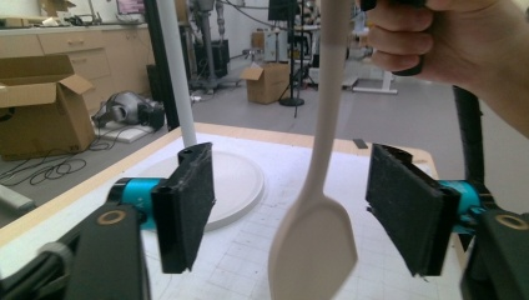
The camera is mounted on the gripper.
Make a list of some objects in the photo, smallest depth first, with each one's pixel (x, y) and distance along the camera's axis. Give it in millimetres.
1. white paper towel holder: [238, 181], 420 mm
2. cardboard box: [44, 111], 1853 mm
3. wooden cabinet: [21, 45], 2096 mm
4. wooden cabinet: [85, 50], 2540 mm
5. cardboard box: [268, 83], 2952 mm
6. wooden cabinet: [129, 53], 3001 mm
7. black stand: [288, 101], 3008 mm
8. cardboard box: [257, 40], 4104 mm

